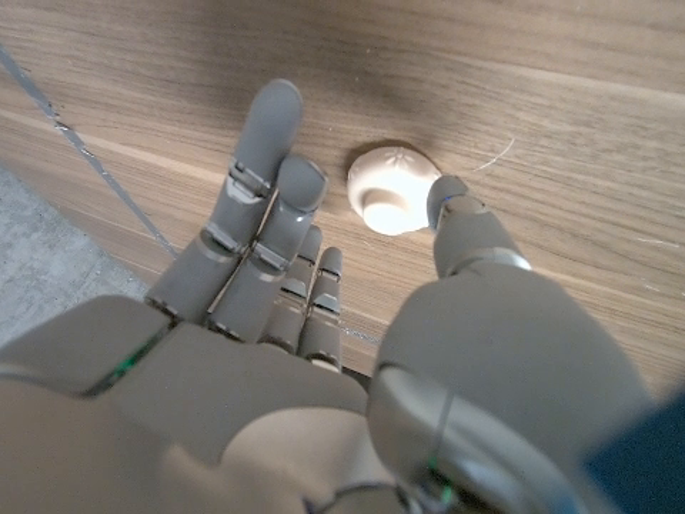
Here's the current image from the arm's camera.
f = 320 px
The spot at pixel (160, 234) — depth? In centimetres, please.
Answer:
38.2
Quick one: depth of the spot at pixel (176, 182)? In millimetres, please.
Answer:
260
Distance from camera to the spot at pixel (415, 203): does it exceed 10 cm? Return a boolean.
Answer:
true
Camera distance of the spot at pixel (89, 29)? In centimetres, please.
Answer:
15.8
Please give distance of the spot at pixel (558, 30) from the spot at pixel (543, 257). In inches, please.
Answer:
4.7
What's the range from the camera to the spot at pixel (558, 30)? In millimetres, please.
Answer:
111
